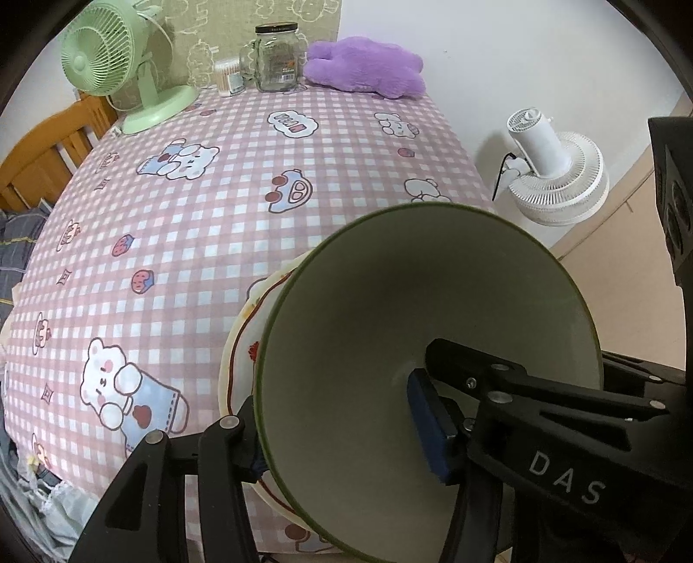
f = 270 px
Seen from the camera, which is farther off, the point at x=196, y=275 or the point at x=448, y=119?
The point at x=448, y=119.
The point at x=288, y=260 vs the point at x=149, y=166, which is nearer the lens?
The point at x=288, y=260.
Where along the depth axis is the point at x=464, y=422, counting from the camera?
Approximately 0.075 m.
